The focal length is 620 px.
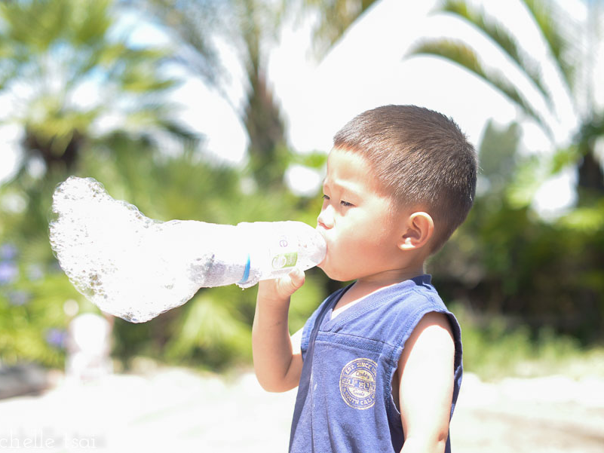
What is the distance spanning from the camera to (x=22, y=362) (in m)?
6.67

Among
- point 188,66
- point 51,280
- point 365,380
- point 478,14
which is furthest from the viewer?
point 188,66

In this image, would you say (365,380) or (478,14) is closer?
(365,380)

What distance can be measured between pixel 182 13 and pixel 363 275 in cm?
936

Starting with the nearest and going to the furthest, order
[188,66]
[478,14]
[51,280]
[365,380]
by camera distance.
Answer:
1. [365,380]
2. [51,280]
3. [478,14]
4. [188,66]

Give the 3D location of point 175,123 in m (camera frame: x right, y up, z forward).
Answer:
(-1.97, 1.61, 9.55)

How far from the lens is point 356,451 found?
4.05 ft

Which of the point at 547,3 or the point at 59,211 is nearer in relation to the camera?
the point at 59,211

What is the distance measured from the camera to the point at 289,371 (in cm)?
156

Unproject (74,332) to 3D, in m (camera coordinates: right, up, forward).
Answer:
(-2.07, -0.97, 5.57)

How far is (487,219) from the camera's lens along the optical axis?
9.59m

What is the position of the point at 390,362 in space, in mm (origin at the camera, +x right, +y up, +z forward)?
(176, -269, 1224)

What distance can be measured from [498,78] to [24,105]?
6.74 m

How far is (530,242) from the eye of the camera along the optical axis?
33.2ft

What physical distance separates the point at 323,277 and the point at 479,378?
8.34 ft

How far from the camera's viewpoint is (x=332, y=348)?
1.31 metres

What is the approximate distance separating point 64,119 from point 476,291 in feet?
24.8

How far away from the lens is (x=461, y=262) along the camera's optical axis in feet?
36.4

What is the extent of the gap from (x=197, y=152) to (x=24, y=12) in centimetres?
343

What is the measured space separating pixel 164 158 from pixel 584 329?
21.5 ft

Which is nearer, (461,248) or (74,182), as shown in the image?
(74,182)

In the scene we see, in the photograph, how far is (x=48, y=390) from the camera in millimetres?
6263

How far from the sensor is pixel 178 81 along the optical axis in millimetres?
9376
